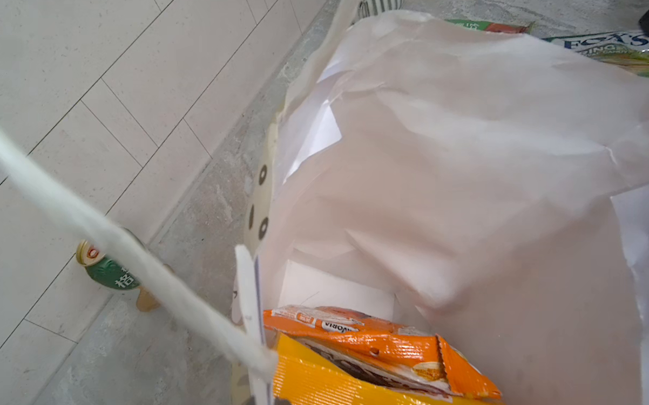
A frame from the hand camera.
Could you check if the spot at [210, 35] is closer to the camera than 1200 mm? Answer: Yes
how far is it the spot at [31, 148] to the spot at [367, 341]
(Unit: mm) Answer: 408 mm
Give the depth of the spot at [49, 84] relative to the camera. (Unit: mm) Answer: 365 mm
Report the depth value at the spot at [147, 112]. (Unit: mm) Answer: 478 mm
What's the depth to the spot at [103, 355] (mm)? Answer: 417 mm
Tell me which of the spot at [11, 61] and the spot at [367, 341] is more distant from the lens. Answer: The spot at [11, 61]
